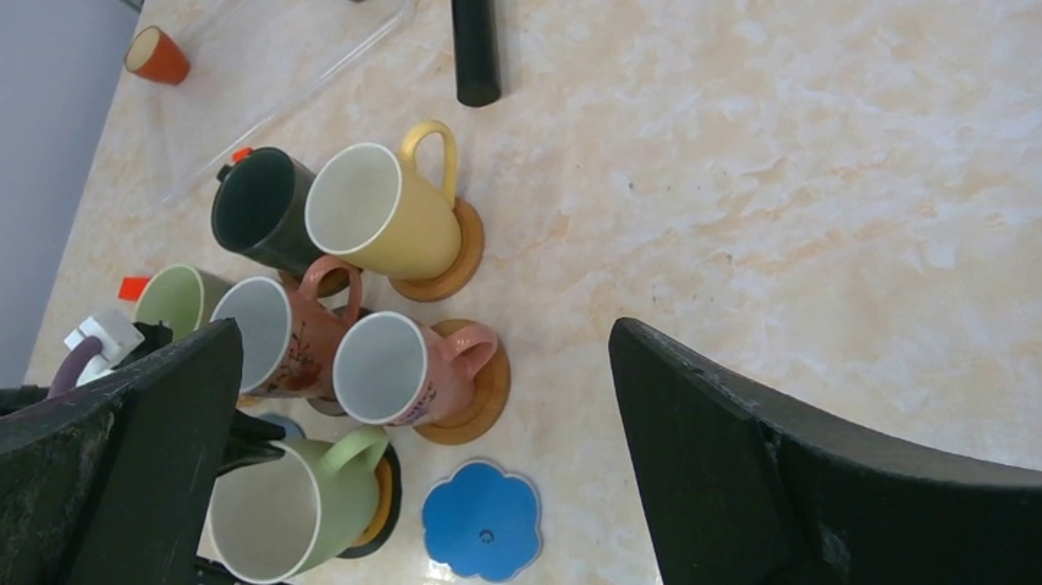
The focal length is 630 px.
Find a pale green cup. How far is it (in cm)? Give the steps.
Location: (294, 505)
Edges: (214, 544), (376, 463)
Size in the image = sqrt((376 - 214)^2 + (544 - 463)^2) = 181 px
Physical size: about 11.0 cm
Depth = focal length * physical size / size in the image = 630 * 11.0 / 181 = 38.3 cm
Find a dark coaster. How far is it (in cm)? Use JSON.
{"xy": [371, 541], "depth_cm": 44.7}
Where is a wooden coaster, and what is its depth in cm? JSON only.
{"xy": [421, 290], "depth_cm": 48.8}
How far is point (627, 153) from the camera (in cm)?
44.6
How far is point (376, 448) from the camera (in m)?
0.406
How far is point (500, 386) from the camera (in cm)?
43.0
